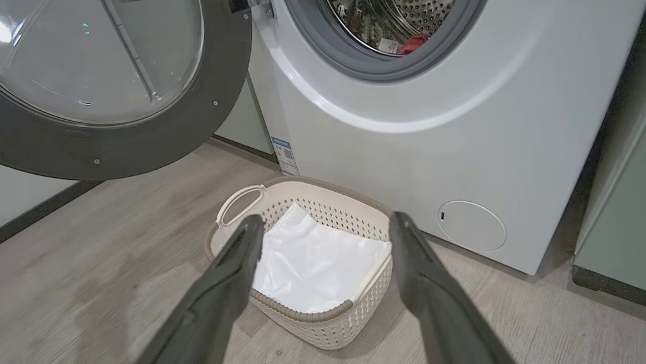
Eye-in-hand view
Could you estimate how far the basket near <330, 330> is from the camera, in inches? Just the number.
15.9
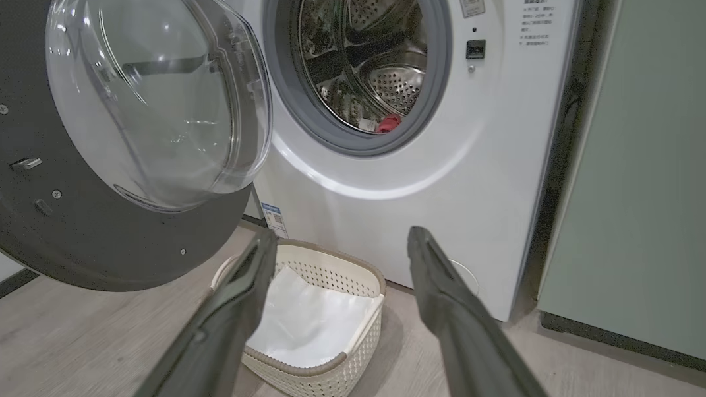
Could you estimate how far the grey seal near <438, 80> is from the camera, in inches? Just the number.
17.5
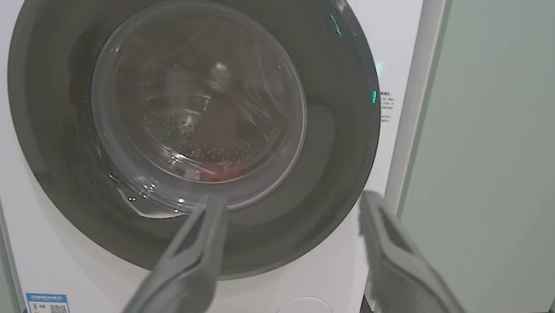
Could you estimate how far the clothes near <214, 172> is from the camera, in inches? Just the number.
24.6
